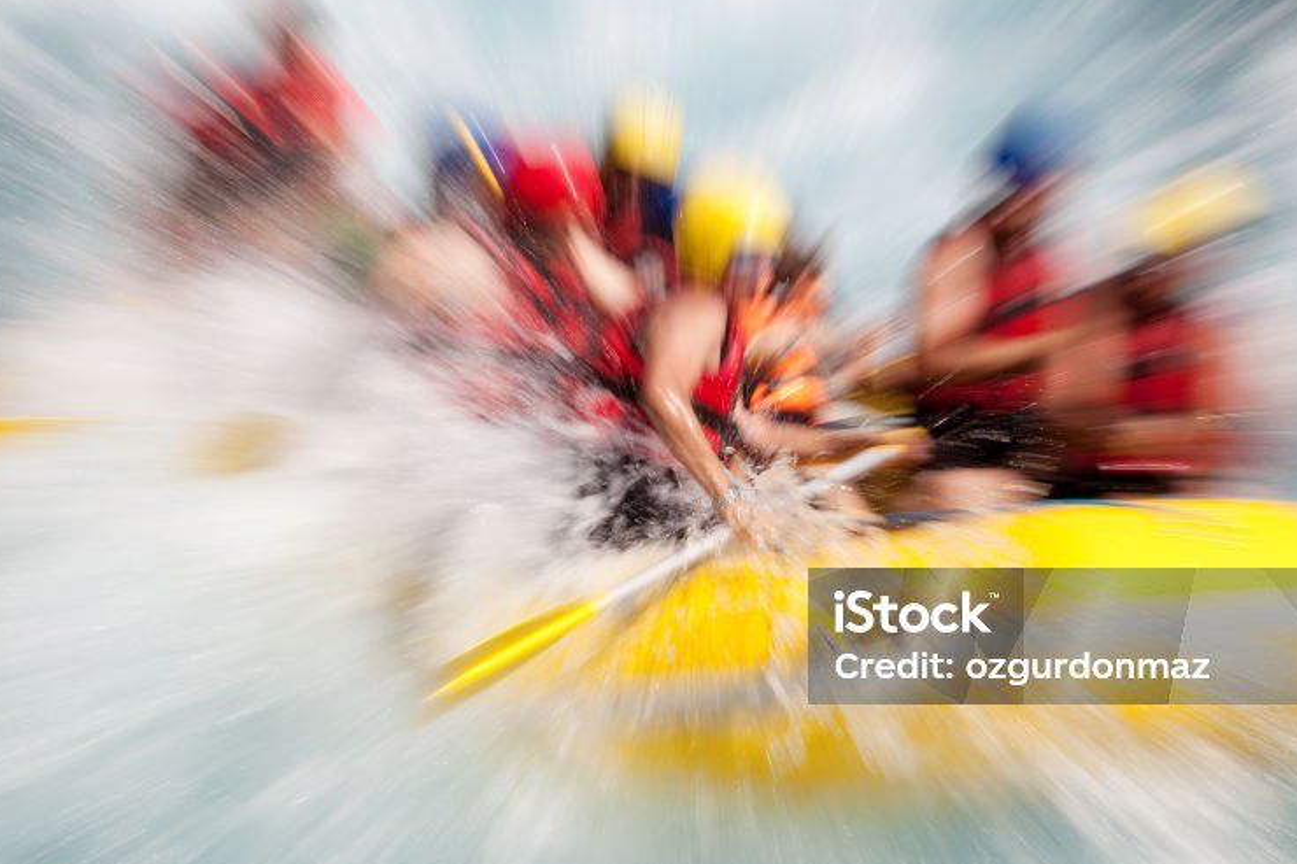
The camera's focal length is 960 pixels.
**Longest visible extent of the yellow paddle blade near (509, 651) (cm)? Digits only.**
41.6

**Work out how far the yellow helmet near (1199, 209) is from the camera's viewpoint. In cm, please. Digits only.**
227.9

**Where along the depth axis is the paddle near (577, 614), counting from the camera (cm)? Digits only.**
204.3

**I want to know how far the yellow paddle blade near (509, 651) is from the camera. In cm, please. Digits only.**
201.2

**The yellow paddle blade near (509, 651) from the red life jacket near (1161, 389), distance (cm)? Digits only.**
166.1

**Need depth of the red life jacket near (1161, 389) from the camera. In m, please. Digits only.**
2.319

